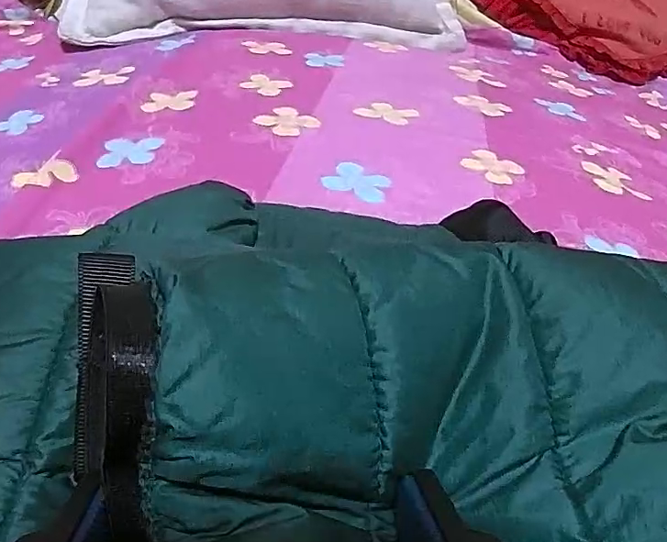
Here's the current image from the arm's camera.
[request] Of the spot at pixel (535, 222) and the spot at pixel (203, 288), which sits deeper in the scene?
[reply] the spot at pixel (535, 222)
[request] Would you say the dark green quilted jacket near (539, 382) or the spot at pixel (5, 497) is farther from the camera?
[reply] the dark green quilted jacket near (539, 382)
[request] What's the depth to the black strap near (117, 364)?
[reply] about 0.101 metres
